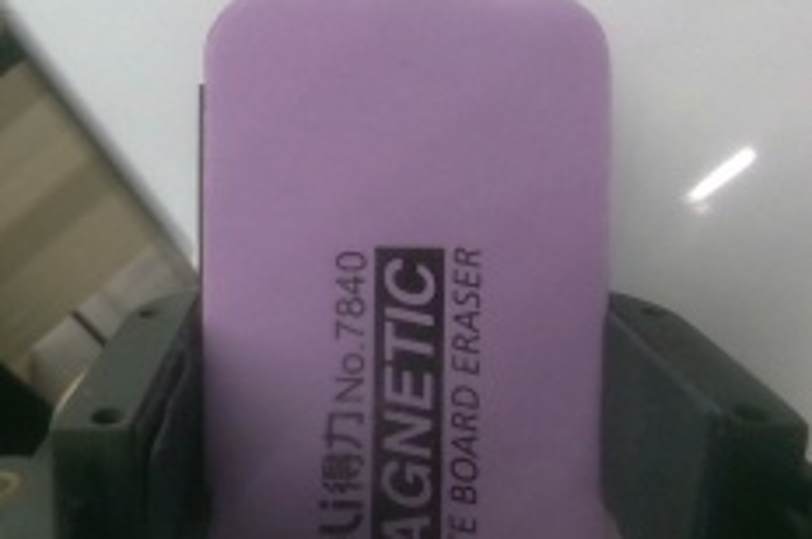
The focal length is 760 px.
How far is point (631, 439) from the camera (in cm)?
8.2
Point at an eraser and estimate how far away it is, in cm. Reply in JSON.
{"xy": [407, 106], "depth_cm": 8.9}
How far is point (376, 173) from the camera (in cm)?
9.0
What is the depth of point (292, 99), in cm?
9.0
